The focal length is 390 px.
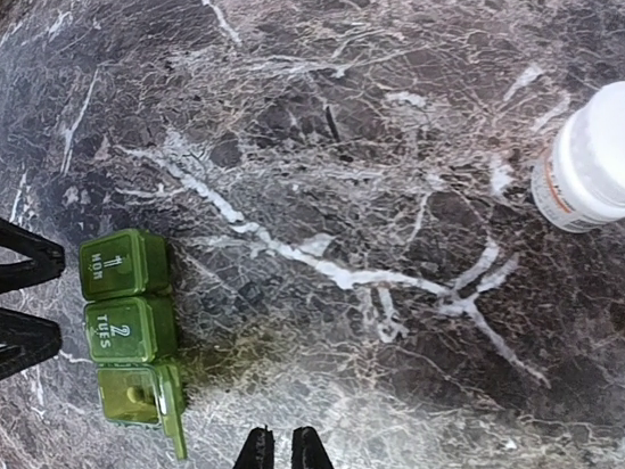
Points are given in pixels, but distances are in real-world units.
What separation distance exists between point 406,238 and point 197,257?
9.0 cm

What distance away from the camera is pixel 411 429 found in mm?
132

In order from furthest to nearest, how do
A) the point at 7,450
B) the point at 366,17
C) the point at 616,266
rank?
the point at 7,450 > the point at 366,17 > the point at 616,266

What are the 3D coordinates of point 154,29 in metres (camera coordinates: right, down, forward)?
(-0.090, -0.121, 0.194)

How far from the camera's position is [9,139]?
0.238 metres

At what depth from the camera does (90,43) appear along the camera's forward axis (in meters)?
0.214

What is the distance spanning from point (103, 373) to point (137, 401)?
0.023 meters

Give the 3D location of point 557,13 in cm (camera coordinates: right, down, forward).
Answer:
(10.6, -9.4, 12.7)

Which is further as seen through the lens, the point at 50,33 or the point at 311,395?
the point at 50,33

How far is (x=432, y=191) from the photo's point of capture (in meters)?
0.139

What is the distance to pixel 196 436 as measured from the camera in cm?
16.0

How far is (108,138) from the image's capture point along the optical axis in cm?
19.5

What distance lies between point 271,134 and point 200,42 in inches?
2.85

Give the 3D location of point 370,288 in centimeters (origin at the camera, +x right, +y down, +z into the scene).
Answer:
(2.2, 2.0, 14.3)

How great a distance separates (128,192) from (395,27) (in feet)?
0.498

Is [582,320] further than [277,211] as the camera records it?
No

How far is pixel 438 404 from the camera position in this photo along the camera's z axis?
13.0cm

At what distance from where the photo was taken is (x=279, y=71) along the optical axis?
16.4 centimetres

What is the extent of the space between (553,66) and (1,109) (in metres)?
0.386

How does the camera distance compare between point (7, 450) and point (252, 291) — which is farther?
point (7, 450)

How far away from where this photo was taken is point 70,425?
0.189 metres

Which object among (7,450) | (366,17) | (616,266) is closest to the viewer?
(616,266)

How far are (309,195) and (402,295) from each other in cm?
5.3
